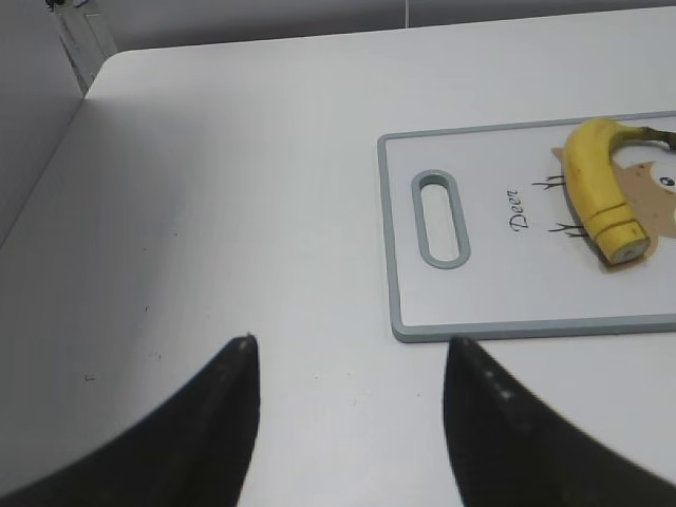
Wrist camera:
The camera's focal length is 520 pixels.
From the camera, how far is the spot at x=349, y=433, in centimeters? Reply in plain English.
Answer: The camera depth at the spot at x=349, y=433 is 33.9 cm.
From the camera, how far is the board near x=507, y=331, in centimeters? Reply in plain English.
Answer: The camera depth at the board near x=507, y=331 is 37.1 cm.
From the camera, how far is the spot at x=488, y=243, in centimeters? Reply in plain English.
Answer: The camera depth at the spot at x=488, y=243 is 42.2 cm.
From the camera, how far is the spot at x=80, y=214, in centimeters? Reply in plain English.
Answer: The camera depth at the spot at x=80, y=214 is 49.6 cm.
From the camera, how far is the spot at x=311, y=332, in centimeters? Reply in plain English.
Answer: The camera depth at the spot at x=311, y=332 is 39.0 cm.
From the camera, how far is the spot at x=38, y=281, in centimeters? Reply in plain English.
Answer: The camera depth at the spot at x=38, y=281 is 44.8 cm.
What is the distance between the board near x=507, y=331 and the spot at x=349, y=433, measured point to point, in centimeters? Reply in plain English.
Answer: The distance separating the board near x=507, y=331 and the spot at x=349, y=433 is roughly 13.3 cm.
